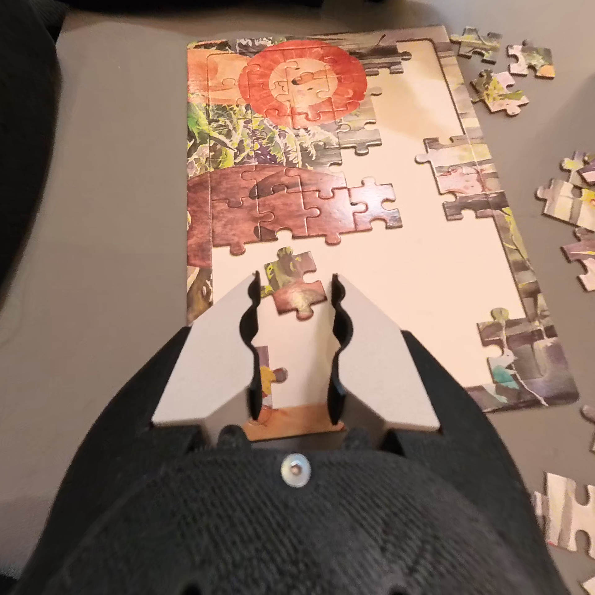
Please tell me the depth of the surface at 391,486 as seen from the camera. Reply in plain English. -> I'd say 0.048 m.
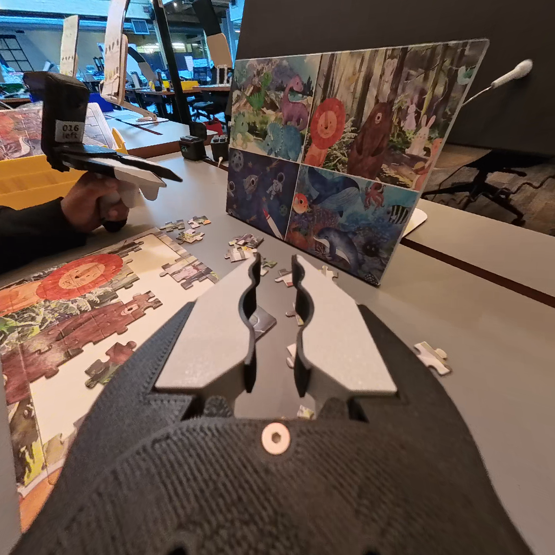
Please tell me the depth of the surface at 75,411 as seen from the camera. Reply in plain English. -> I'd say 0.189 m.
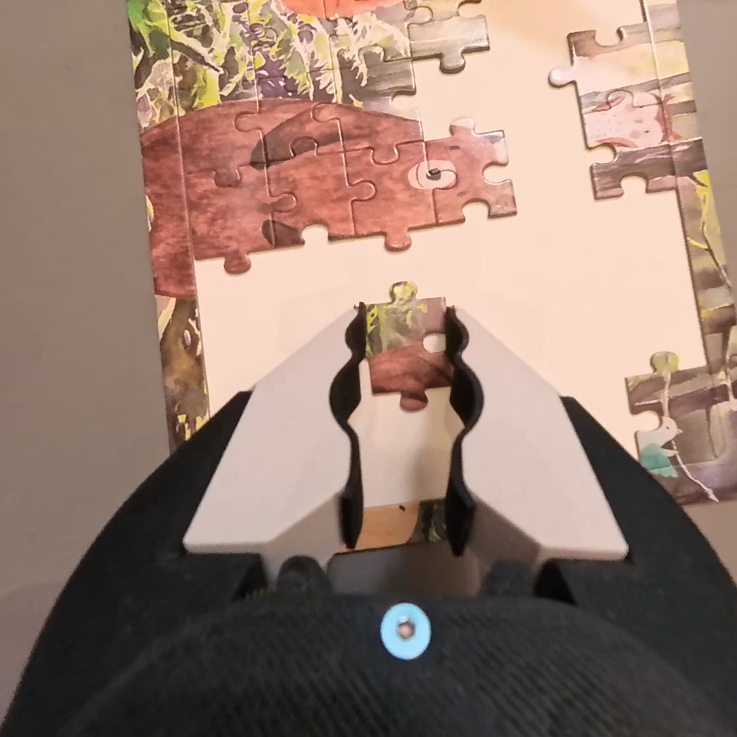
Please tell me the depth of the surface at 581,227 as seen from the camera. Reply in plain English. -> I'd say 0.148 m.
